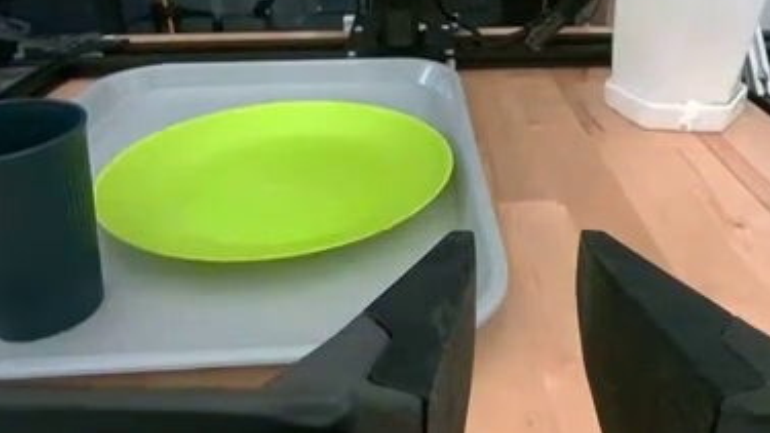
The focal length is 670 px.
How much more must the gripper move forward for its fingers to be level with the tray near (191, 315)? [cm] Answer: About 20cm, forward only.
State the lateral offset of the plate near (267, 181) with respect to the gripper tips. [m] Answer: Maybe 0.15m left.
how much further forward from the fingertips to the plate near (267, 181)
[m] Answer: 0.35m forward.
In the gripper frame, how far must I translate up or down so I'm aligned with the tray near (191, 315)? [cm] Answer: It's 15cm down.
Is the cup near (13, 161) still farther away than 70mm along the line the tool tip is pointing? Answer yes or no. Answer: Yes.
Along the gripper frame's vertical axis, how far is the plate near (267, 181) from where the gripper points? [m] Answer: You'd move 0.14m down.
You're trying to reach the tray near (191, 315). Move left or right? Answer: For the tray near (191, 315), it's left.
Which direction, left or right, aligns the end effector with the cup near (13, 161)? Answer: It's left for the cup near (13, 161).
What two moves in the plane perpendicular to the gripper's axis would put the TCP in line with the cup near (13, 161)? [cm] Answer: Move the gripper 21cm left and 5cm down.
